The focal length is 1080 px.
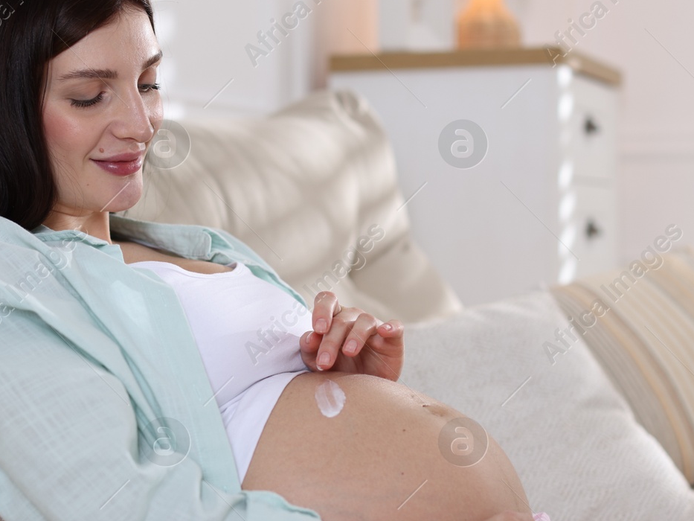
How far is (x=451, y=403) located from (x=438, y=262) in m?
1.22

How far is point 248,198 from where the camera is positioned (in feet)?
5.43

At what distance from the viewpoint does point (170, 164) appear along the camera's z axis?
1551 mm

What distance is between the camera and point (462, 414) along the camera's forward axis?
114cm

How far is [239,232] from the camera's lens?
1.61 m

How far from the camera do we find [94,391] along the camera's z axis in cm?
87

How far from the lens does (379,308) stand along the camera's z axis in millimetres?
1865

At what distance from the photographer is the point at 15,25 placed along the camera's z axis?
1058 mm

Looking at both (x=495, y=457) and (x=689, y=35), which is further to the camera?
(x=689, y=35)

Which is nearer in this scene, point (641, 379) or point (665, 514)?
point (665, 514)

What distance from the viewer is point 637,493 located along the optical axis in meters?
1.39

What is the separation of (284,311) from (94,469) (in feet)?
1.19

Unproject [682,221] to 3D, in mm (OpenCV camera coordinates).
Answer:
(1044, -121, 3413)

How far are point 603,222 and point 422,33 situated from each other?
69cm

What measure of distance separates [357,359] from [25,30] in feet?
1.62

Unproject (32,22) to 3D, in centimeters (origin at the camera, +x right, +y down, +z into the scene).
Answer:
(-31, -23, 106)

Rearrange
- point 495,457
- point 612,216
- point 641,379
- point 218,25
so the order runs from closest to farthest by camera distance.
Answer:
1. point 495,457
2. point 641,379
3. point 218,25
4. point 612,216

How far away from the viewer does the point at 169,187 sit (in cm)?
151

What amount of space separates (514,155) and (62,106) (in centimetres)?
159

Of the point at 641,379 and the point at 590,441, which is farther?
the point at 641,379

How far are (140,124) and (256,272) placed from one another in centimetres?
25

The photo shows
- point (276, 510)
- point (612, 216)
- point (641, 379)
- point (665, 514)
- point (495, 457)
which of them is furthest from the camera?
point (612, 216)

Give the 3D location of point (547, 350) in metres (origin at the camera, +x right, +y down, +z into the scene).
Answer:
(0.28, 0.13, 1.53)
